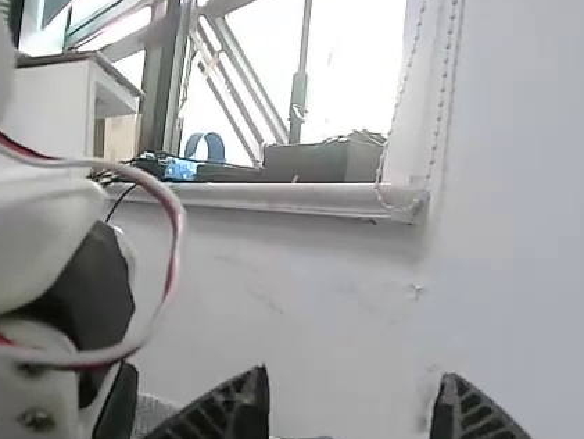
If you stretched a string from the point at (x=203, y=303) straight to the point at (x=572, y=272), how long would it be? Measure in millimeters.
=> 553
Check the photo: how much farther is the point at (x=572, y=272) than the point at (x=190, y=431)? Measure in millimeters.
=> 326
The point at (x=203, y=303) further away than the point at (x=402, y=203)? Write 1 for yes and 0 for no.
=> 1
